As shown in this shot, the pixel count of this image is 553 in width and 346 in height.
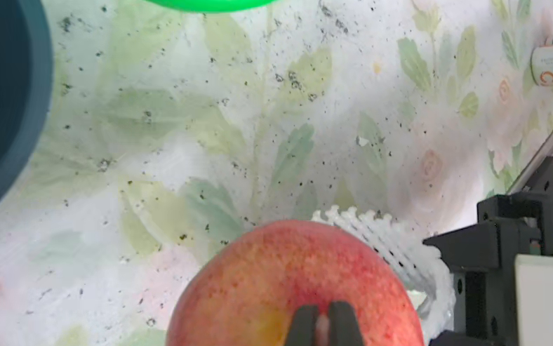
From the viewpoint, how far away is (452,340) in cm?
22.8

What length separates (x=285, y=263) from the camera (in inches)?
4.17

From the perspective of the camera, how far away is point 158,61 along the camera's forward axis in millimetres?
226

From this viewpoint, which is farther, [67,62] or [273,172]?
[273,172]

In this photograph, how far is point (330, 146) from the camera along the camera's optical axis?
11.84 inches

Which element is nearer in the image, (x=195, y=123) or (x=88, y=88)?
(x=88, y=88)

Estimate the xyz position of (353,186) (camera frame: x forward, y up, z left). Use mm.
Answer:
(316, -6, -52)

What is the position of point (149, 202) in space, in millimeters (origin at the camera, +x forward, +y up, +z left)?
(230, -10, 56)

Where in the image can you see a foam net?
(368, 232)

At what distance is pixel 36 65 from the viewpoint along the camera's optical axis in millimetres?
135

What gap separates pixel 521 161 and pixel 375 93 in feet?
0.786

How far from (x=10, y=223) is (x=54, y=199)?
0.053 feet

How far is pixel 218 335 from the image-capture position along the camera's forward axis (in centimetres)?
10.1

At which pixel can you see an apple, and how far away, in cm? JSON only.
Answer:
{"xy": [238, 314], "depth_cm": 10.2}

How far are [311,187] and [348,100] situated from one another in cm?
6.0

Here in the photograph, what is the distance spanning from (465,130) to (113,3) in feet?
1.019

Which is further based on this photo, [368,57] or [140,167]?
[368,57]

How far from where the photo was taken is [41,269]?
0.206m

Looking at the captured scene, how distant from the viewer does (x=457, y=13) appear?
39.0cm
